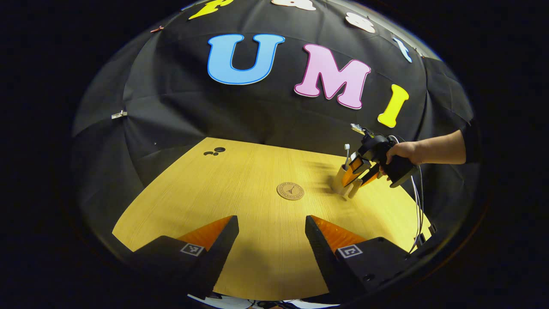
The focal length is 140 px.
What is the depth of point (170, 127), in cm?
52.4
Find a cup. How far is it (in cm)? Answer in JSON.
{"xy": [342, 180], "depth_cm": 41.2}
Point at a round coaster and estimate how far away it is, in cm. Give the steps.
Pixel: (290, 191)
Endpoints: (276, 191), (304, 191)
Span in pixels = 304 - 276 = 28 px
Actual span ≈ 9.1 cm
Distance = focal length × actual span / span in pixels = 140 × 9.1 / 28 = 45.5 cm
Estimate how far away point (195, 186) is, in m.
0.363
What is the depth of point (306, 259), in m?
0.212
